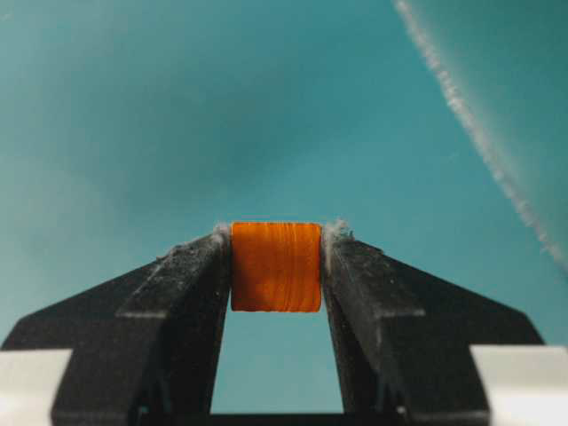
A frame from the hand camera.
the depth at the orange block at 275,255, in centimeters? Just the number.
14.0
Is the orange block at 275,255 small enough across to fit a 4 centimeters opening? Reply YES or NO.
YES
